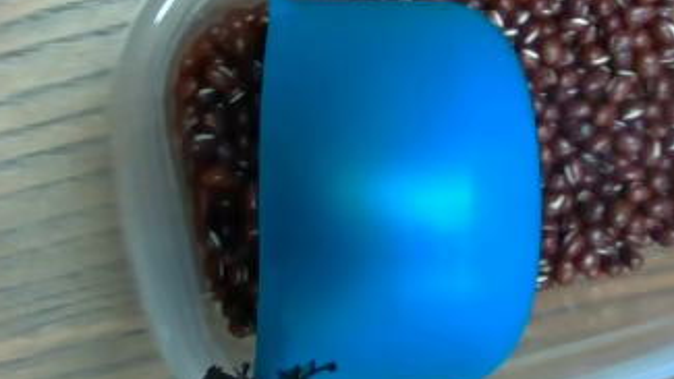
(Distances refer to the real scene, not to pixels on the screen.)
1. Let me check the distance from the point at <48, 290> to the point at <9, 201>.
1.1 inches
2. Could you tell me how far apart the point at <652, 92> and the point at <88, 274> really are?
6.5 inches
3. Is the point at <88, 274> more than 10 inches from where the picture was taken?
No
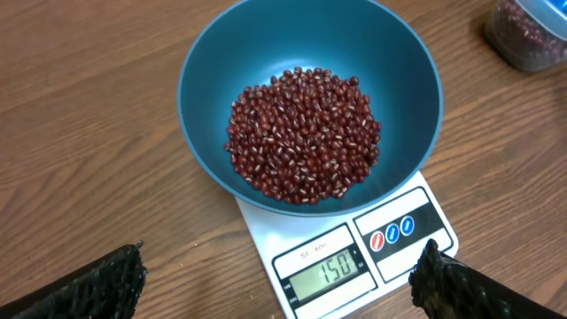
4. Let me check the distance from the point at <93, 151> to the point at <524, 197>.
16.1 inches
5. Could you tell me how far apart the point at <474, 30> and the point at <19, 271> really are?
20.2 inches
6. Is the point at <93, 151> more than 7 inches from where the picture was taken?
Yes
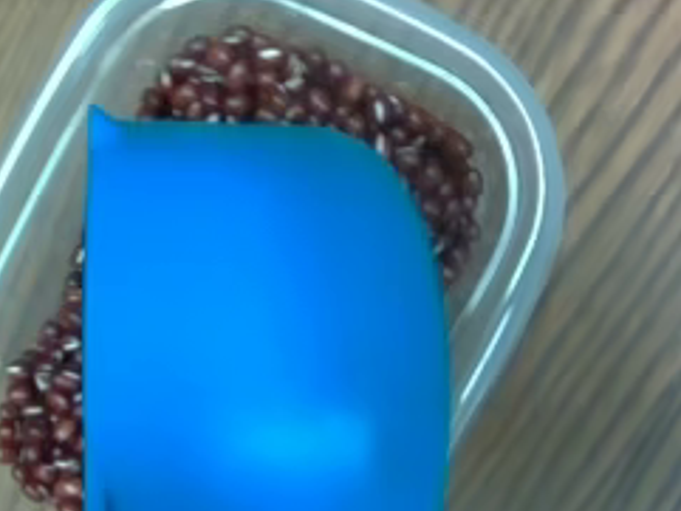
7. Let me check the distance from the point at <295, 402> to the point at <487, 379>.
4.4 inches
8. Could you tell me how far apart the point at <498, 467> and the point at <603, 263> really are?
2.5 inches
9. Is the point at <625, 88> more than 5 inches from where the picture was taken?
Yes
